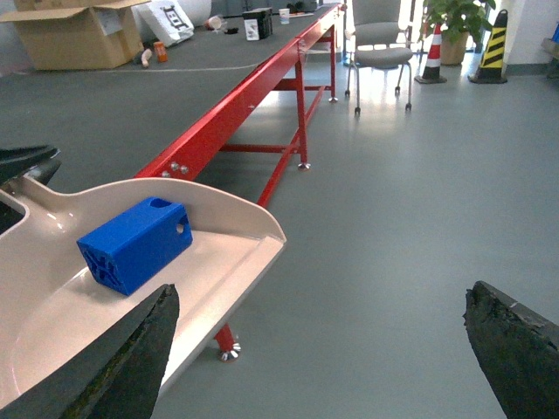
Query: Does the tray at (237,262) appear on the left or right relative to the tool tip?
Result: Pretty sure it's left.
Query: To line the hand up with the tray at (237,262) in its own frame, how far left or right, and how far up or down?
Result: Shift 5.5 centimetres left and 12.4 centimetres down.
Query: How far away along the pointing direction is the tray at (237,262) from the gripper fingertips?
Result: About 17.5 centimetres along the axis.
